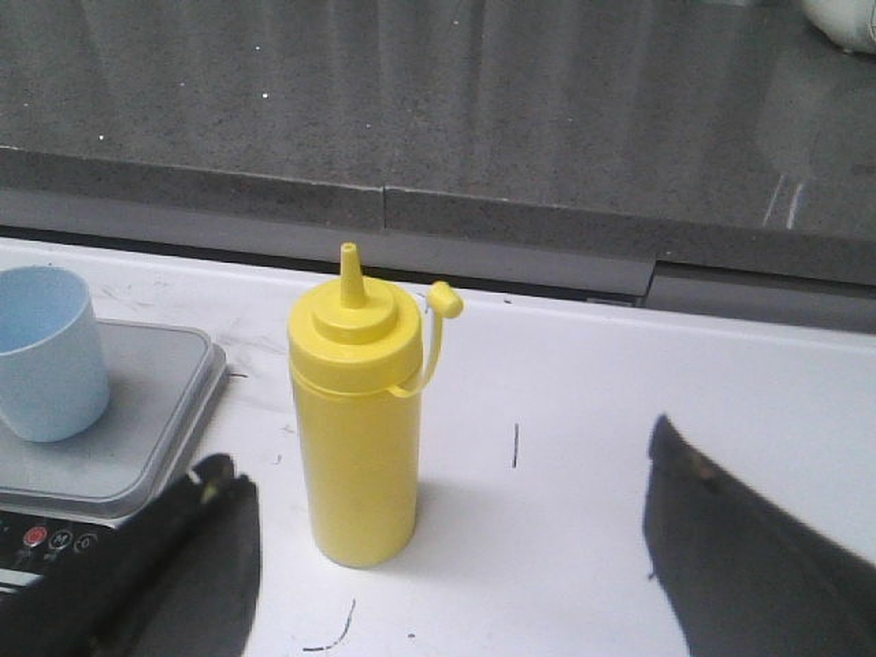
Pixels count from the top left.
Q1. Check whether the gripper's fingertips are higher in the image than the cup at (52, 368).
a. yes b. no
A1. b

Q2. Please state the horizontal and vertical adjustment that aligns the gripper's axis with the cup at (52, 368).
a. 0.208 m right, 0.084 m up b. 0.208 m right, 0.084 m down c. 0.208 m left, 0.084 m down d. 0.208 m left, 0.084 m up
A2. c

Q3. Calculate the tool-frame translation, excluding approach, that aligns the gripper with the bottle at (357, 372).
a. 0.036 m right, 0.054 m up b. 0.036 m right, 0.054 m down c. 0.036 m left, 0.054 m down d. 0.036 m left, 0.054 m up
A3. c

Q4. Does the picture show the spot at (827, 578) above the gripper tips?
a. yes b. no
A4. b

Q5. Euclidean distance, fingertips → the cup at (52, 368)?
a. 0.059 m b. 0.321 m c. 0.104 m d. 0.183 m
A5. b

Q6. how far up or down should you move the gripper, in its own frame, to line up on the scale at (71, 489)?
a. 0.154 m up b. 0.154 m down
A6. b

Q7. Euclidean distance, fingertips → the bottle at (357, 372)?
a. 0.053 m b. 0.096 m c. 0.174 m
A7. c

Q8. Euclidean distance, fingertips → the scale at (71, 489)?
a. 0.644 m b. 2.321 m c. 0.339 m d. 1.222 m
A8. c

